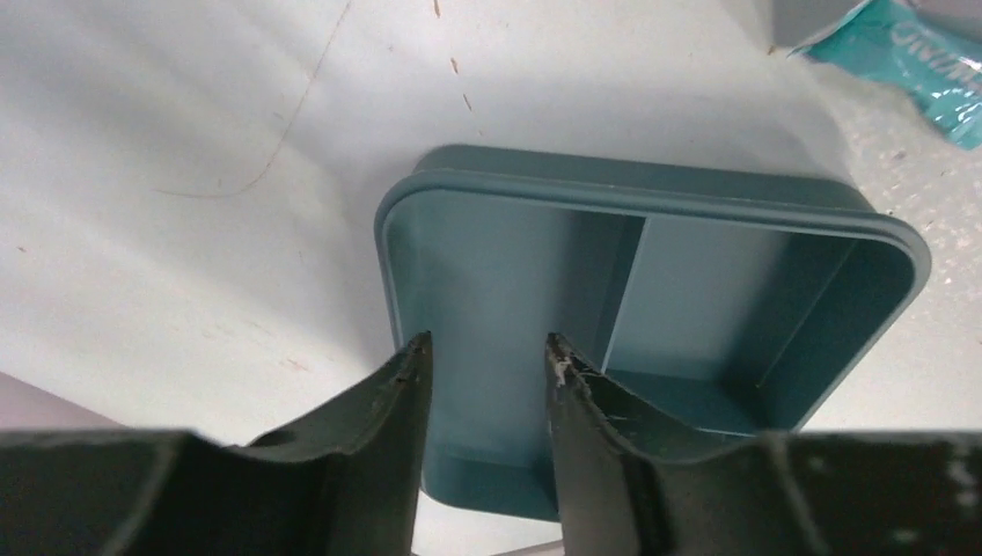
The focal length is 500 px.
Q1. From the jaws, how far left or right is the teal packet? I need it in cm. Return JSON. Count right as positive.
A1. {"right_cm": 8.9}

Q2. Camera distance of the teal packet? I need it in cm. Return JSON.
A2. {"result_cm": 10.9}

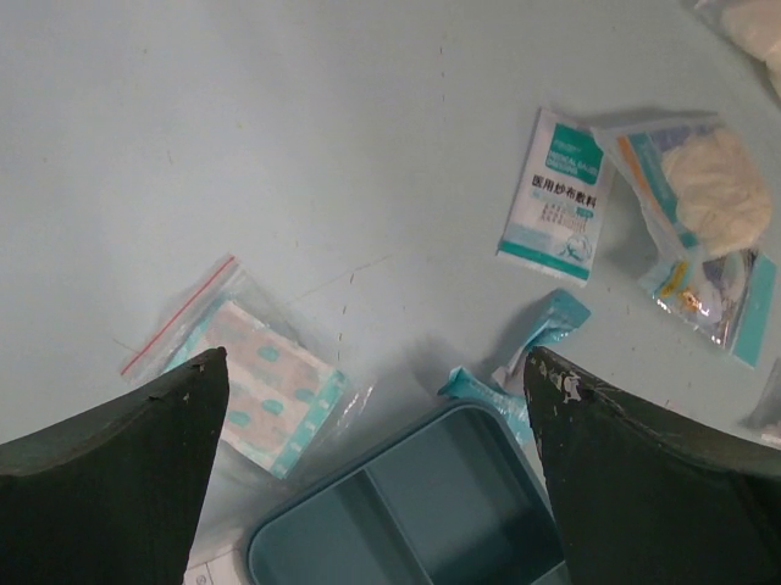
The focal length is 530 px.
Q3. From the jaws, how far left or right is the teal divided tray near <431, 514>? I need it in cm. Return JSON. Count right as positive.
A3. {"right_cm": 3.2}

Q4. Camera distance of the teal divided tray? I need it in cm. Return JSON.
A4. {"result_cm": 30.3}

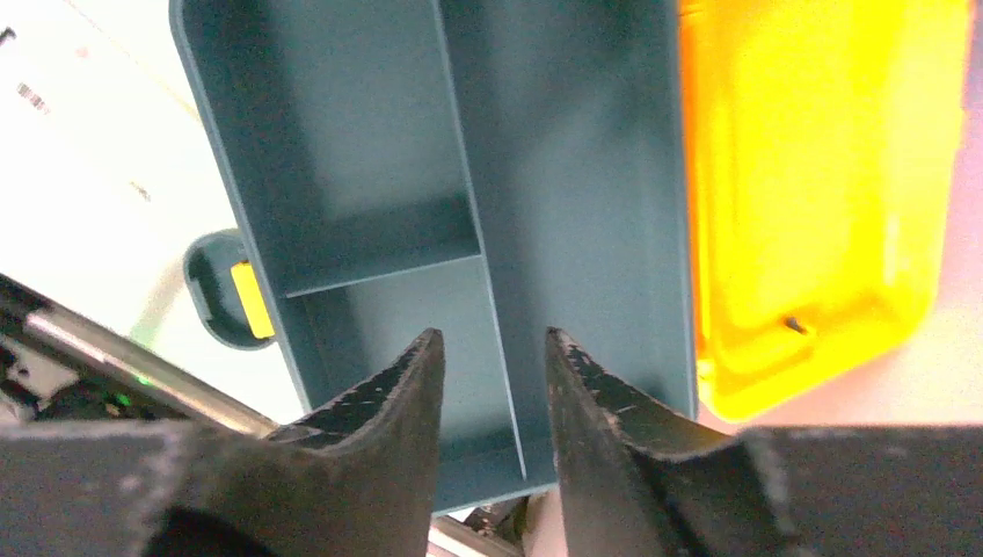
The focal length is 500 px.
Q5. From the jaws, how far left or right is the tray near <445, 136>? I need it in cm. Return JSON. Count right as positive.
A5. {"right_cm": -1.8}

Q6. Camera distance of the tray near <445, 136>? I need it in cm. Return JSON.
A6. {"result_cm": 18.3}

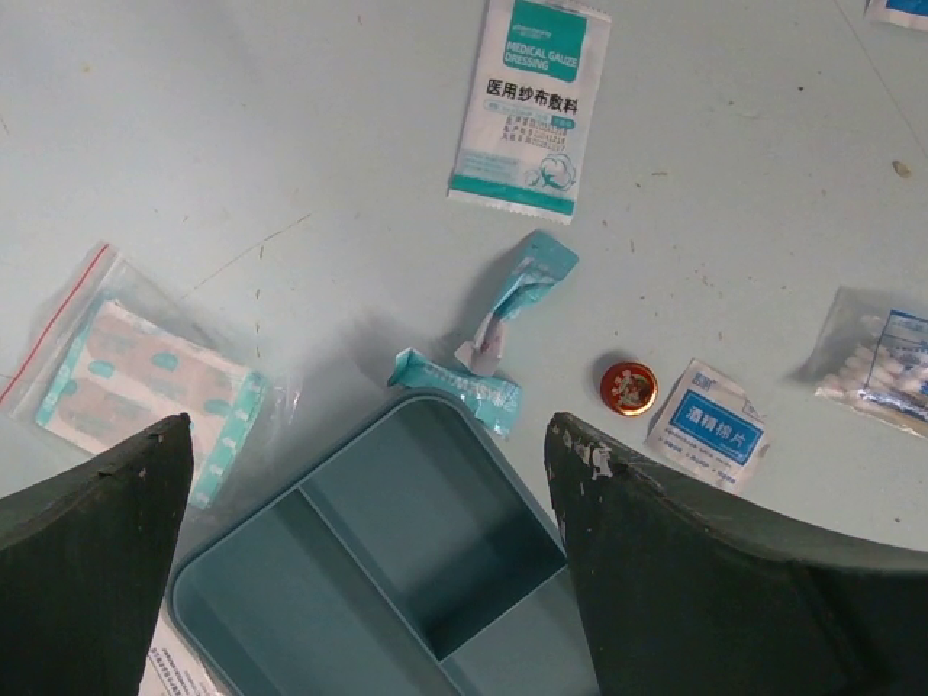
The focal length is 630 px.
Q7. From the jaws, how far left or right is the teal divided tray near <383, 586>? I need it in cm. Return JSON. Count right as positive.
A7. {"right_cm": 0.7}

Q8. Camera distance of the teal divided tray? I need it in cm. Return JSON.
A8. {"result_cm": 29.7}

